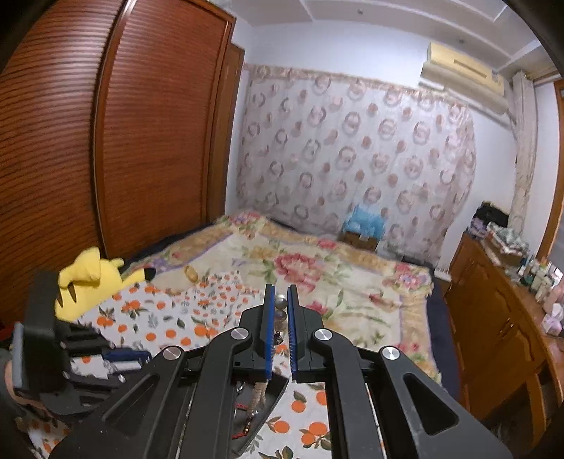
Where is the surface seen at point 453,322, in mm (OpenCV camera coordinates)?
(1406, 691, 1258)

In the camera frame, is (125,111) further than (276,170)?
No

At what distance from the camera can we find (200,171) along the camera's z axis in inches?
47.03

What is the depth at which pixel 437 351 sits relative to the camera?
63.0cm

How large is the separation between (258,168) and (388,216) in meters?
1.351

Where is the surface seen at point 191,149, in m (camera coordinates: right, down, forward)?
(-0.496, -0.494, 1.069)

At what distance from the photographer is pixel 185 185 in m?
1.127

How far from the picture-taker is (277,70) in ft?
5.502

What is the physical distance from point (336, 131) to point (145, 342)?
196.0 centimetres

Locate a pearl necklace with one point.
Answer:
(281,302)

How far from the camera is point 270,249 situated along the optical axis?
1235 millimetres

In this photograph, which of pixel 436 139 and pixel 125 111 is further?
pixel 436 139

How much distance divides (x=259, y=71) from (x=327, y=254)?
1924mm

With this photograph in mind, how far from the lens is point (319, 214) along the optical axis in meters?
2.053

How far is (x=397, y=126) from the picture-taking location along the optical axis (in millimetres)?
1490

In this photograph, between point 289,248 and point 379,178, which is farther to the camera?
point 379,178

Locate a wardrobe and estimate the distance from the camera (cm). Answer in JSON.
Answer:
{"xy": [106, 141], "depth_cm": 58.4}

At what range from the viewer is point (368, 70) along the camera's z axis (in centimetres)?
138.9

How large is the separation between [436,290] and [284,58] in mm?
2342
